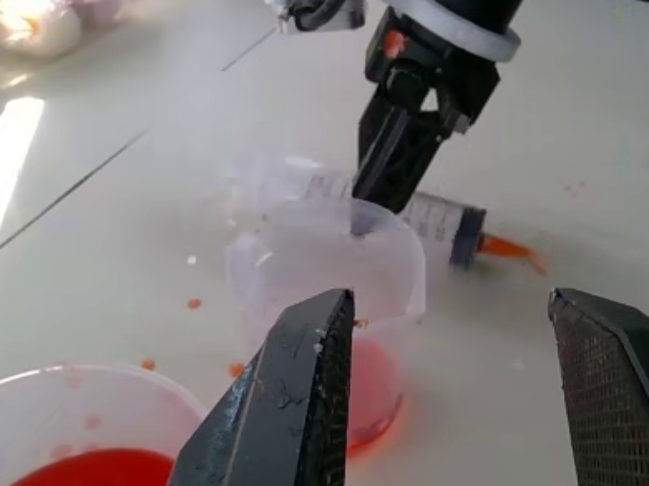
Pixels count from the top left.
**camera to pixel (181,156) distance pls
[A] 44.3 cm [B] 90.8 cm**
A

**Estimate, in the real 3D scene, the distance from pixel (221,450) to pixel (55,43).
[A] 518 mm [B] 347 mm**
A

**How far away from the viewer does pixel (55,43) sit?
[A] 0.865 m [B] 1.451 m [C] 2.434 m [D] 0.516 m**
D

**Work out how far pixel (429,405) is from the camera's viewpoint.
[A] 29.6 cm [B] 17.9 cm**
A

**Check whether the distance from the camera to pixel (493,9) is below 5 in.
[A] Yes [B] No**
B

